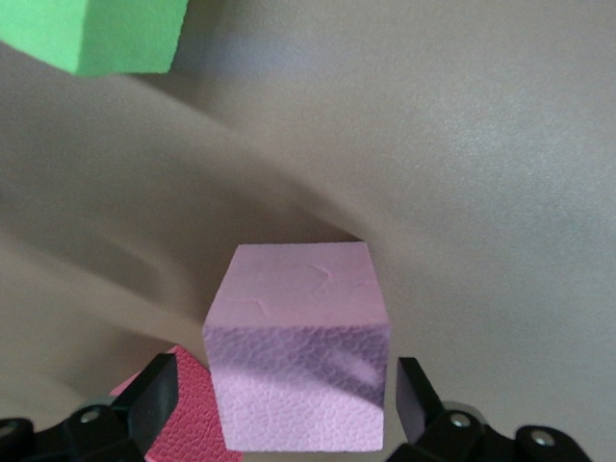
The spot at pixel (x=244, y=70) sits 14.5 cm from the camera.
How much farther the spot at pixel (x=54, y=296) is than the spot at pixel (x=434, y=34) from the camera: 5.5 cm.
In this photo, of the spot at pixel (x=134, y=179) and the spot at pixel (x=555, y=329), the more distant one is the spot at pixel (x=555, y=329).
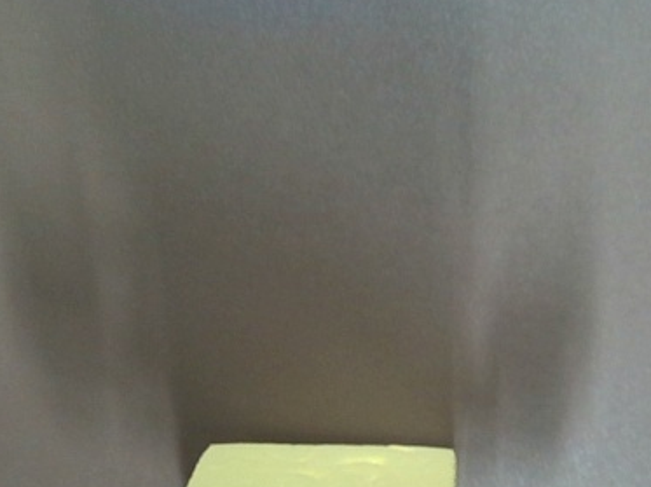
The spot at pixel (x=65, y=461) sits 18.0 cm from the camera.
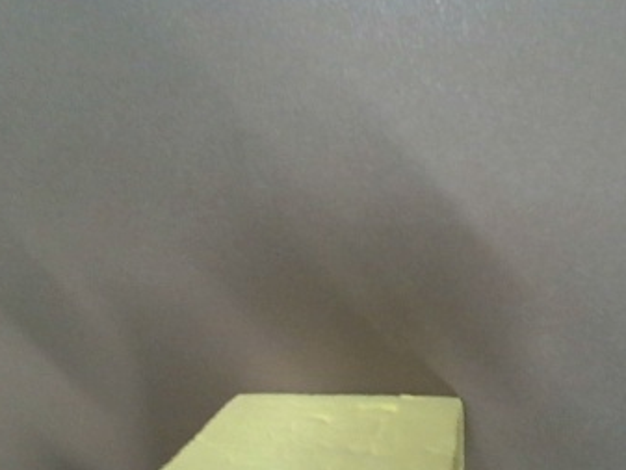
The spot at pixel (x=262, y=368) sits 19.7 cm from the camera.
